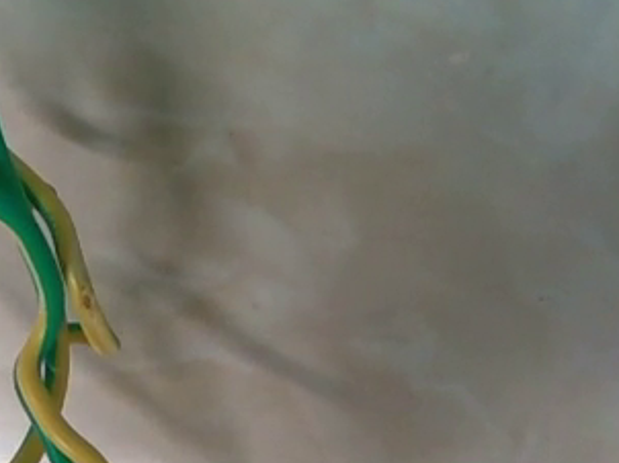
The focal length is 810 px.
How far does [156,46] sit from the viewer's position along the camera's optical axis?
0.110 meters

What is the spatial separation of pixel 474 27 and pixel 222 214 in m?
0.043

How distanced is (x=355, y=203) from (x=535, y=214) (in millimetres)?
27

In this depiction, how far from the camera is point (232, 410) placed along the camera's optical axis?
11.8 centimetres

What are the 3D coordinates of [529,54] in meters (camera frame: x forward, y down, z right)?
(0.117, -0.024, 0.030)

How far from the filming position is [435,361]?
0.121 metres

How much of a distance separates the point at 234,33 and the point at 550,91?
0.045 metres

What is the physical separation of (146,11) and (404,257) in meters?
0.049

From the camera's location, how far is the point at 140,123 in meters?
0.111

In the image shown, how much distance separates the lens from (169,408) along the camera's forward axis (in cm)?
11.6

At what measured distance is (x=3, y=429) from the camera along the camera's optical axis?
0.113 m

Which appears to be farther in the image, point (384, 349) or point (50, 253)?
point (384, 349)

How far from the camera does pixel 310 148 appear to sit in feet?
0.375

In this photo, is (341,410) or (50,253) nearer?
(50,253)

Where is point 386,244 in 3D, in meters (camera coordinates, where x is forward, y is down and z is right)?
(0.118, 0.002, 0.011)

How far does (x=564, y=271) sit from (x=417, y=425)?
0.104 feet

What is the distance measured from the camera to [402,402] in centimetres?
12.1

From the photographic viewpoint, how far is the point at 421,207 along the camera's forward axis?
0.118 meters

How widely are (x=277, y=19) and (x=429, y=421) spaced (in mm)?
62

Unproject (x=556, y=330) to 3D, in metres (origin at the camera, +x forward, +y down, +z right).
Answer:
(0.123, 0.015, 0.037)
